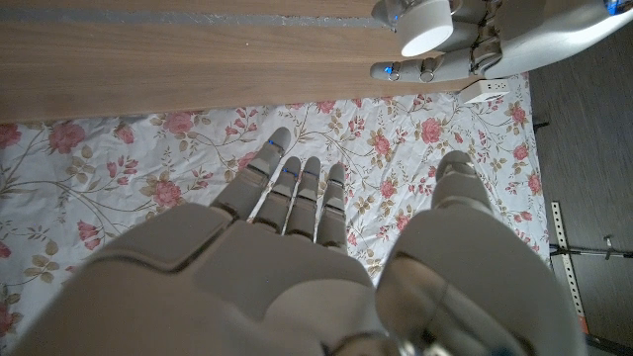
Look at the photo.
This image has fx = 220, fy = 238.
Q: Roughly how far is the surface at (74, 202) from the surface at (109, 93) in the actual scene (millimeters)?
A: 218 mm
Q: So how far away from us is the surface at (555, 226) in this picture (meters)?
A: 1.778 m
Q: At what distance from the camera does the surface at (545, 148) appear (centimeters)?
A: 178.1 cm
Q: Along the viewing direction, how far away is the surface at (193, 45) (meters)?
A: 0.329 m
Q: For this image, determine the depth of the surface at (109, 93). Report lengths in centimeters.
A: 38.5 cm
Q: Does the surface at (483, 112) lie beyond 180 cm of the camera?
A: no
